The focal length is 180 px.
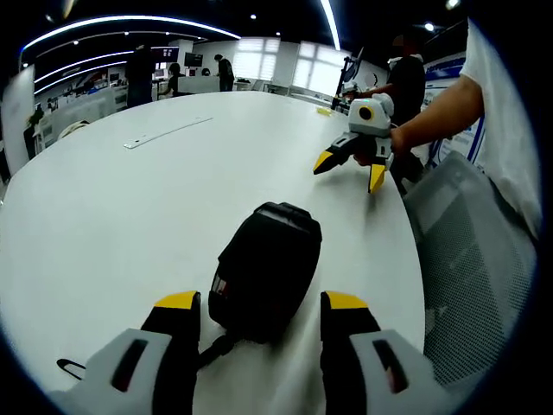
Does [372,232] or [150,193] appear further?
[372,232]

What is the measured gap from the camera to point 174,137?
35.5cm

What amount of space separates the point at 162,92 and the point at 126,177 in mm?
3871

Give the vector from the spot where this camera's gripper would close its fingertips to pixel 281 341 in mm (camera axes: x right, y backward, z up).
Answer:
(6, 2, -40)

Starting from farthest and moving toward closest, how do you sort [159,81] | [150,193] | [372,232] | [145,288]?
1. [159,81]
2. [372,232]
3. [150,193]
4. [145,288]

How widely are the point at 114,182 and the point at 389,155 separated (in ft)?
1.457

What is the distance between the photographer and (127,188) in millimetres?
204

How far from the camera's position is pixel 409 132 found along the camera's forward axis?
0.876ft

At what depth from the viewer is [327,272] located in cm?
16.9

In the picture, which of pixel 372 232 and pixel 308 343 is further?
pixel 372 232

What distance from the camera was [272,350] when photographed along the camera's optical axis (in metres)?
0.106

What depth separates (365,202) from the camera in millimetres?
287

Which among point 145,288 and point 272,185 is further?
point 272,185

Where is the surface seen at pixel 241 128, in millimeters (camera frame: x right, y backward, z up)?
(-77, -462, 229)

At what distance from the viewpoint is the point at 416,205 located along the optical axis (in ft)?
1.004

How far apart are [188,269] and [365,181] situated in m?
0.376

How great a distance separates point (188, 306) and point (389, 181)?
504 millimetres

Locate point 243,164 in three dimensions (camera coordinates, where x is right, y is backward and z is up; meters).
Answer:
(-0.045, -0.302, 0.080)

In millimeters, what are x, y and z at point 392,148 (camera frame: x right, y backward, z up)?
(230, -269, 118)

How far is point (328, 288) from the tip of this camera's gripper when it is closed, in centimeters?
6.8

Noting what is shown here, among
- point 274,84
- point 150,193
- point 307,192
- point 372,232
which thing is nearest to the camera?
point 150,193

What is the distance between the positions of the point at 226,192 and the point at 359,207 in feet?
0.680

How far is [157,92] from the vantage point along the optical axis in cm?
256.1

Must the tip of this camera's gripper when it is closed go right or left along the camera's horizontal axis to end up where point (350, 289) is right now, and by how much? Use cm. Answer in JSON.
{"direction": "right", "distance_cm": 7.7}

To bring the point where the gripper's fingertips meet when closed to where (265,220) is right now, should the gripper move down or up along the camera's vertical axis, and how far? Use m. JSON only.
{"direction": "up", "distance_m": 0.054}

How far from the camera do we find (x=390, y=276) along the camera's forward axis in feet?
0.573

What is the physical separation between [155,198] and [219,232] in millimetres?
103
